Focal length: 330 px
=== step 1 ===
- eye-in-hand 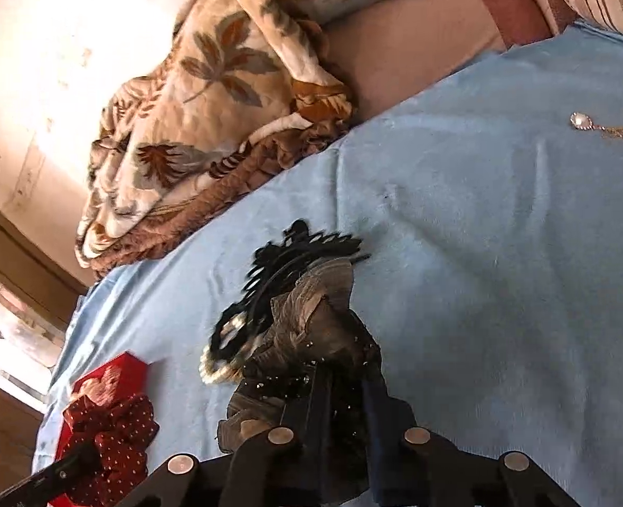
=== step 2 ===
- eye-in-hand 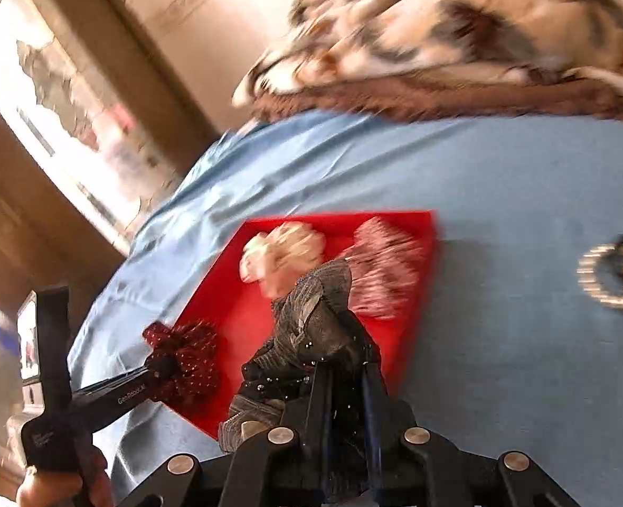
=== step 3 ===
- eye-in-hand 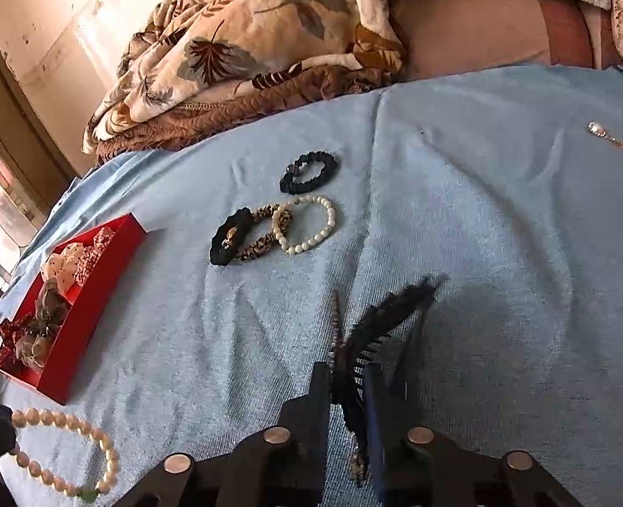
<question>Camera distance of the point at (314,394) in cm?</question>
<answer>9.9 cm</answer>
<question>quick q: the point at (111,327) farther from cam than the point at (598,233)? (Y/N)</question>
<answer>Y</answer>
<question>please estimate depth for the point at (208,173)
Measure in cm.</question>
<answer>42.5 cm</answer>
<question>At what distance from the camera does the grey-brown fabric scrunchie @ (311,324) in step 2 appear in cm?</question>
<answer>11.6 cm</answer>
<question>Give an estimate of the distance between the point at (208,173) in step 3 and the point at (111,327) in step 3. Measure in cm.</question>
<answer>24.1 cm</answer>
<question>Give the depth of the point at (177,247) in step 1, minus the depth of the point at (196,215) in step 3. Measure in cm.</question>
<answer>22.1 cm</answer>
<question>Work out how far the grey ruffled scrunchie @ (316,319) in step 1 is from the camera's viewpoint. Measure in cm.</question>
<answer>11.6 cm</answer>
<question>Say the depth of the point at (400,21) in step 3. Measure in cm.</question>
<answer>39.7 cm</answer>
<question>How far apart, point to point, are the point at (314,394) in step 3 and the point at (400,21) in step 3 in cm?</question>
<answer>52.4 cm</answer>
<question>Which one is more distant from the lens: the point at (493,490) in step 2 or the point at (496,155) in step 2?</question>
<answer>The point at (496,155) in step 2</answer>
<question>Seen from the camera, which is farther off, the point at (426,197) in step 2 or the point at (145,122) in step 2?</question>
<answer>The point at (145,122) in step 2</answer>
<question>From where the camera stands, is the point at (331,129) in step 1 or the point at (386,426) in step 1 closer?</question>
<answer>The point at (386,426) in step 1</answer>
